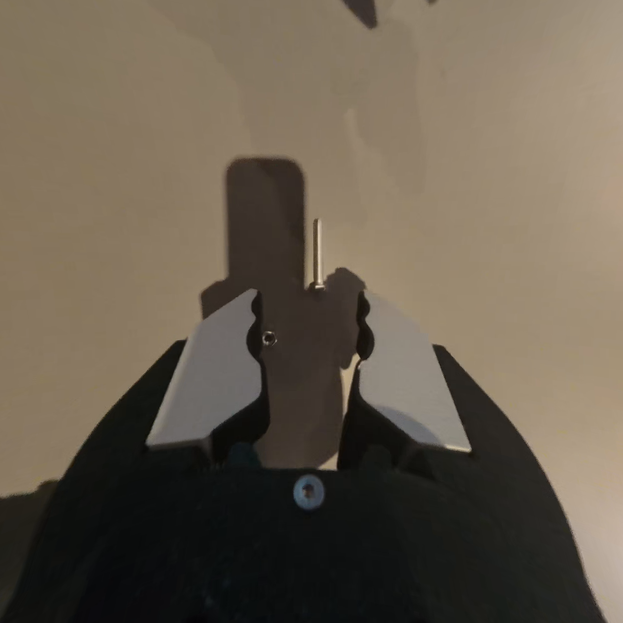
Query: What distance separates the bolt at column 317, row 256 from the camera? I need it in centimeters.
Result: 16.7
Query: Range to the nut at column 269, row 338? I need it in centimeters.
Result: 17.4
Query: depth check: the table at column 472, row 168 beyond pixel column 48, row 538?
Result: yes
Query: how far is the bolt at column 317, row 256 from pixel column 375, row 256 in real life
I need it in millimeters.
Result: 39
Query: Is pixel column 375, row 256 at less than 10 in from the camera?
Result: yes
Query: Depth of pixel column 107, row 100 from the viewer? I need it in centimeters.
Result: 14.9
